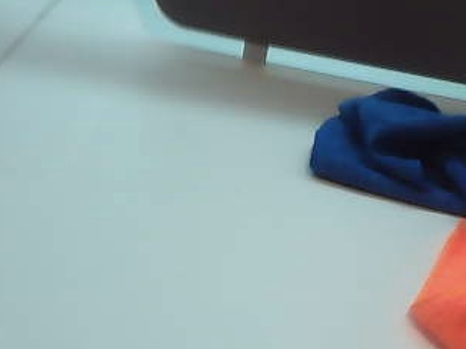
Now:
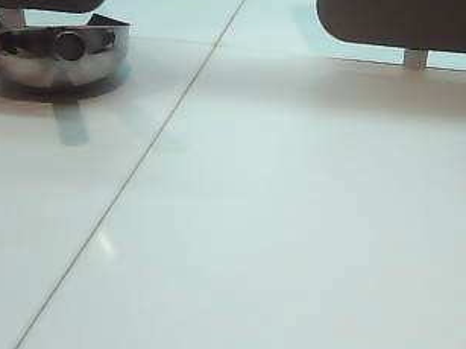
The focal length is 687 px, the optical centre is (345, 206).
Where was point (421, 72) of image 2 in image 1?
[260, 67]
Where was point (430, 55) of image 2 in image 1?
[270, 51]
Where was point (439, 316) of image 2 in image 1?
[238, 307]
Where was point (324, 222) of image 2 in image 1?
[133, 209]
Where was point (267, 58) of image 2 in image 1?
[98, 36]
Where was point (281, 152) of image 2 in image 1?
[98, 135]
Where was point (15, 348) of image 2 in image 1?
out of view
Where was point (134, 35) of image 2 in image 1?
out of view
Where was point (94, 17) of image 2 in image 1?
out of view
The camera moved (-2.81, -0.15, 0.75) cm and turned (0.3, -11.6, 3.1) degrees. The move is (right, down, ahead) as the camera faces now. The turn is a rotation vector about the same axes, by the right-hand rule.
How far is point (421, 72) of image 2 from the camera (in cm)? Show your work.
Match in image 1: (260, 67)
Lens distortion: small
Corrected for the turn = (260, 67) rotated by (-0.3, 11.6, -3.1) degrees = (392, 73)
Parallax in x = 392 - 421 = -29 px
Pixels from centre = 392 - 345 = 47 px
Depth = (focal length * move right - pixels from centre * move ahead) / parallax = (687 * (-2.81) - 47 * 0.75) / (-29) = (-1930.47 - 35.25) / (-29) = -1965.72 / (-29) = 67.8 cm
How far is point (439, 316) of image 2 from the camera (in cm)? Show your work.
Match in image 1: (238, 307)
Lens distortion: small
Corrected for the turn = (238, 307) rotated by (-0.3, 11.6, -3.1) degrees = (384, 311)
Parallax in x = 384 - 439 = -55 px
Pixels from centre = 384 - 345 = 39 px
Depth = (focal length * move right - pixels from centre * move ahead) / parallax = (687 * (-2.81) - 39 * 0.75) / (-55) = (-1930.47 - 29.25) / (-55) = -1959.72 / (-55) = 35.6 cm
